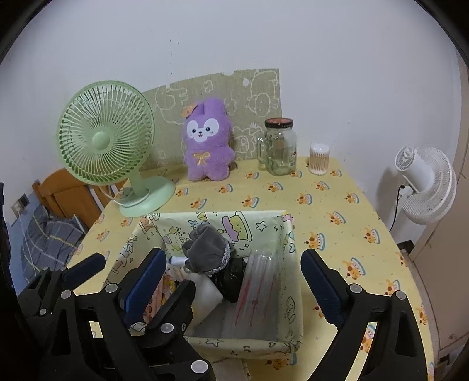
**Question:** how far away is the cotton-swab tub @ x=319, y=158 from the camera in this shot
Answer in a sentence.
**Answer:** Looking through the camera, the cotton-swab tub @ x=319, y=158 is about 16.4 in away.

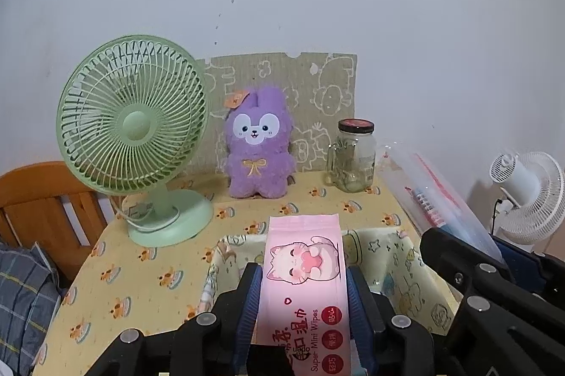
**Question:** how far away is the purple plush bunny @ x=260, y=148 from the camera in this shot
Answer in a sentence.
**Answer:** Looking through the camera, the purple plush bunny @ x=260, y=148 is about 18.8 in away.

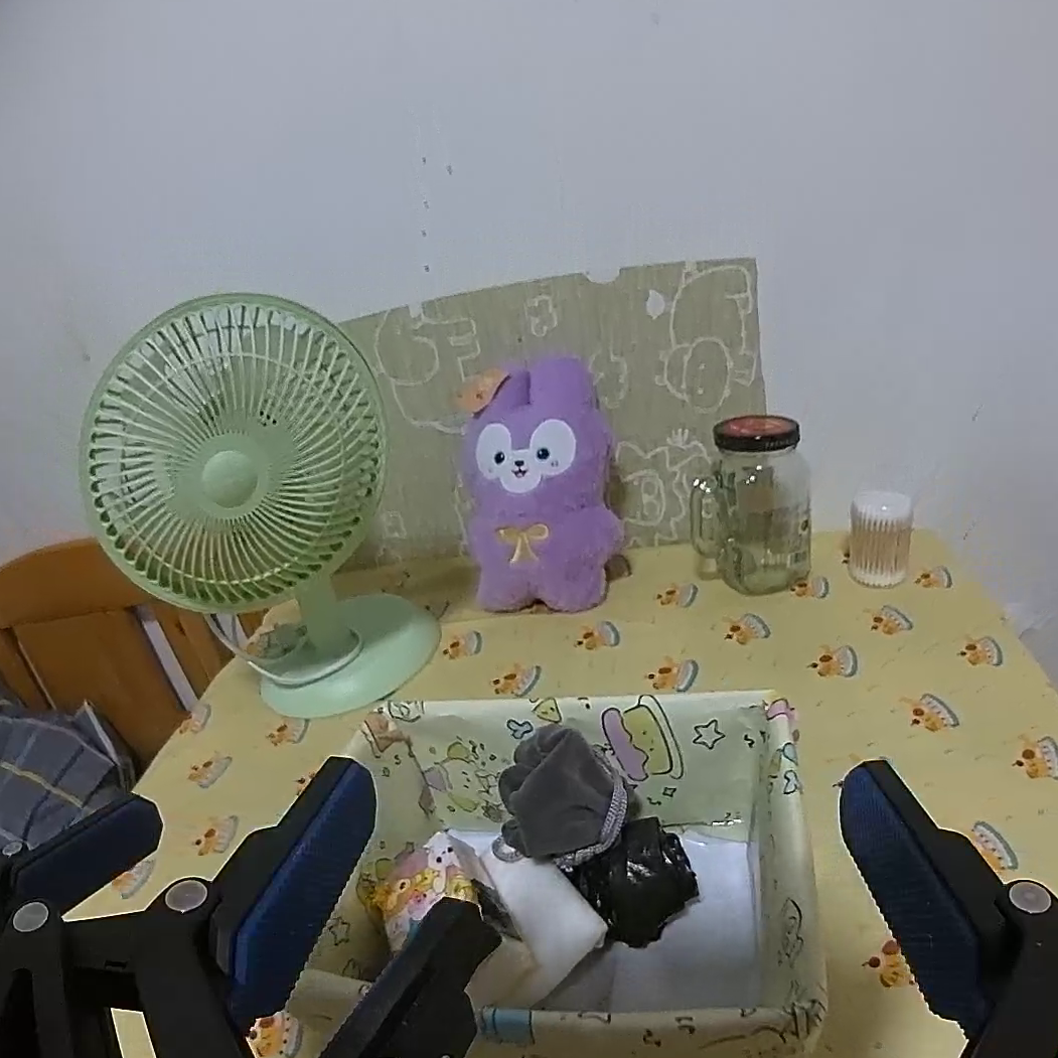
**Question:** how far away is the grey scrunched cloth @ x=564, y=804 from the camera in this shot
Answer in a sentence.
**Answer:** Looking through the camera, the grey scrunched cloth @ x=564, y=804 is about 9.5 in away.

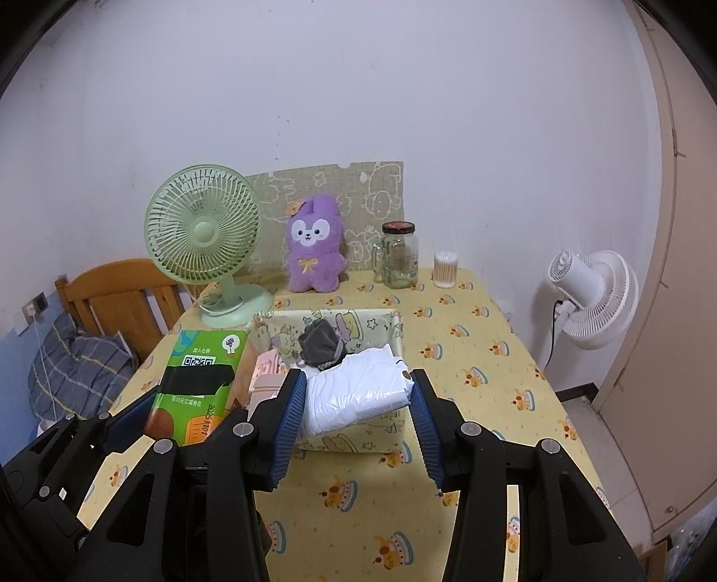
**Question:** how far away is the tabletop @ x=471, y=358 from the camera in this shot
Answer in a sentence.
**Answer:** Looking through the camera, the tabletop @ x=471, y=358 is about 15.6 in away.

